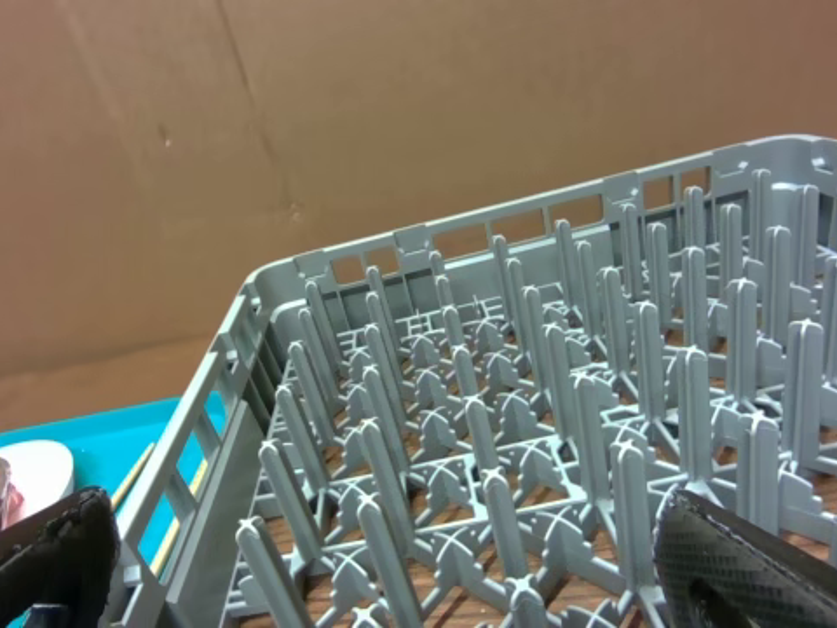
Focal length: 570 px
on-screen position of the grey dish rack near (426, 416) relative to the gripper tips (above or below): above
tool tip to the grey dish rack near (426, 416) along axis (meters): 0.24
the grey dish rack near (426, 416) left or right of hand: right
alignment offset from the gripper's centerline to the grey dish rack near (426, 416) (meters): 0.03 right, then 0.15 down
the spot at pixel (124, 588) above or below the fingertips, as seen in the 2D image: below
